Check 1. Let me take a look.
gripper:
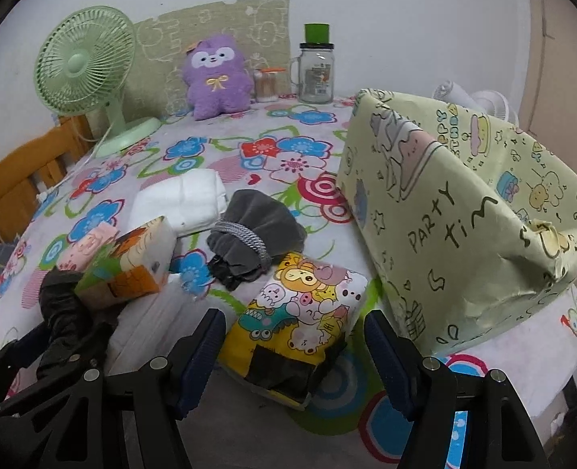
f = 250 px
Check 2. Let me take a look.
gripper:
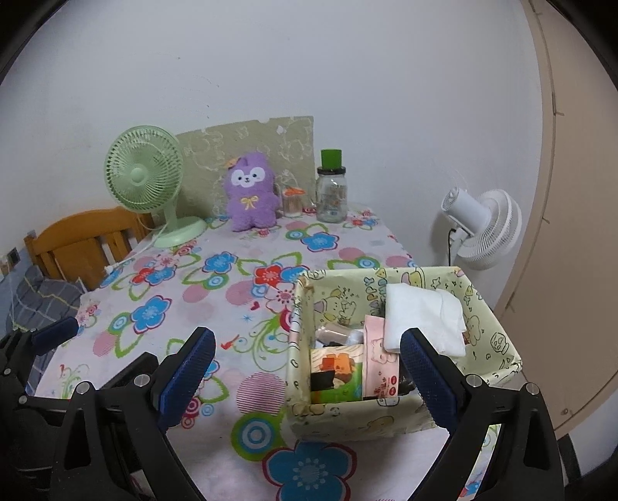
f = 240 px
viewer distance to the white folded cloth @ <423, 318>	7.5 in
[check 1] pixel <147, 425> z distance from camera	1.6 in
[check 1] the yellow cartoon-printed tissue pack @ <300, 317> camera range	4.3 in
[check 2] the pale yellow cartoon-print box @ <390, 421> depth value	5.0 in
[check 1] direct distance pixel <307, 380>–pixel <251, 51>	25.5 in
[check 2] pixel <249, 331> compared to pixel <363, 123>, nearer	pixel <249, 331>
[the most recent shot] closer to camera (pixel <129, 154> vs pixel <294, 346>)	pixel <294, 346>
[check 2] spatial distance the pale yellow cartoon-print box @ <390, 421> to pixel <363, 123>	27.9 in
